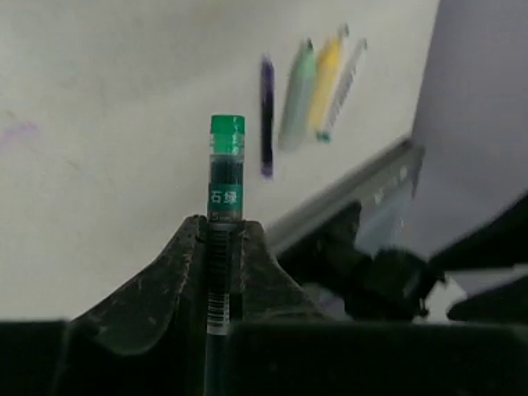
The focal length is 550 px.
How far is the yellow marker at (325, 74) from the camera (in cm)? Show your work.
Physical size: about 9.3 cm
Endpoints: (311, 130), (335, 36)
Apparent size = sqrt((335 - 311)^2 + (130 - 36)^2) = 97 px
Depth = focal length * physical size / apparent size = 550 * 9.3 / 97 = 52.7 cm
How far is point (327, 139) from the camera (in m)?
0.594
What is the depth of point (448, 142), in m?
0.812
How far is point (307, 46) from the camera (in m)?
0.488
